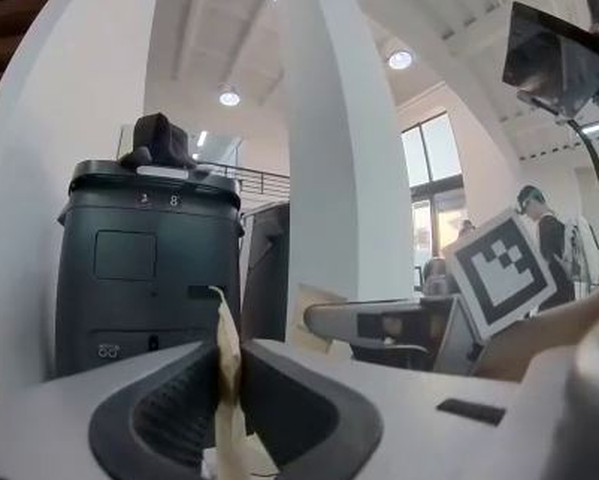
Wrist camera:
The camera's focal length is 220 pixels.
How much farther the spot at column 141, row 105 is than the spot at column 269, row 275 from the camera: one hundred four centimetres.
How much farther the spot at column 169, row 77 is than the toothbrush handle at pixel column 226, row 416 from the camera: four hundred twenty-four centimetres.
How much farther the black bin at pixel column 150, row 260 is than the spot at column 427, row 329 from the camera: thirty-one centimetres.
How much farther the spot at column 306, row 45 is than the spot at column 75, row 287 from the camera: nineteen centimetres.
